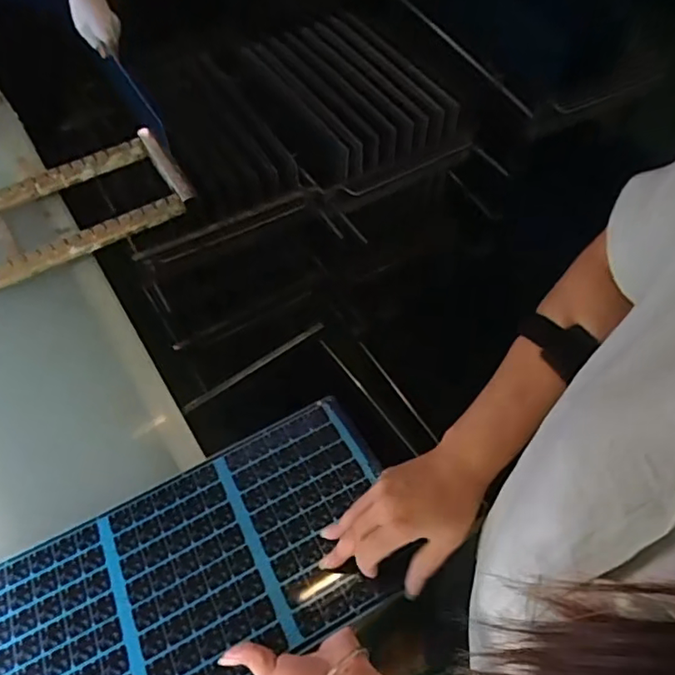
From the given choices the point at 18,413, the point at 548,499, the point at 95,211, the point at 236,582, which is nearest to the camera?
the point at 548,499

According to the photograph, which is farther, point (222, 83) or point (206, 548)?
point (222, 83)

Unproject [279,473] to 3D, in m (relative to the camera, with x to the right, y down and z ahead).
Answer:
(-0.063, 0.148, 0.607)

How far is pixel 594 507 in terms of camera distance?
0.789ft

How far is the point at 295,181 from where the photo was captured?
4.242 ft

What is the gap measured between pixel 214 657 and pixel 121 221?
61.3 centimetres

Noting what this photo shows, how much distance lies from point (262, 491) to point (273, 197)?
82.1cm

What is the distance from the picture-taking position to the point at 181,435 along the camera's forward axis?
2.229 ft

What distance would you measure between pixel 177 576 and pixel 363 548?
0.199 meters

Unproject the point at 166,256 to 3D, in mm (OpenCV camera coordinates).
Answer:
(-352, -161, 1210)

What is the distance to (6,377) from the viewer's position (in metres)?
0.805

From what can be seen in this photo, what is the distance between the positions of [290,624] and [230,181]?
960 millimetres

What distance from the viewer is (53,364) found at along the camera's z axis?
32.65 inches

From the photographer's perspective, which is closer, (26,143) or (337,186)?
(26,143)

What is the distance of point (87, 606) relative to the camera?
0.545 m

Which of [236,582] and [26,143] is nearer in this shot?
[236,582]

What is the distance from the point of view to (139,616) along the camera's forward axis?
529 millimetres

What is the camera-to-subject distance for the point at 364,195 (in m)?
1.325

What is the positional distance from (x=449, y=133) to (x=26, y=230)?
3.155 feet

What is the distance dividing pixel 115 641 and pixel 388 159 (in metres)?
1.120

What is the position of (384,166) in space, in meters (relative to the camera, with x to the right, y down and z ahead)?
(0.107, -0.380, 1.350)

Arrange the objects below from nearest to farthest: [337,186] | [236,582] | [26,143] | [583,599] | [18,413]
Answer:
[583,599], [236,582], [18,413], [26,143], [337,186]

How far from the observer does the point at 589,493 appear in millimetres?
247
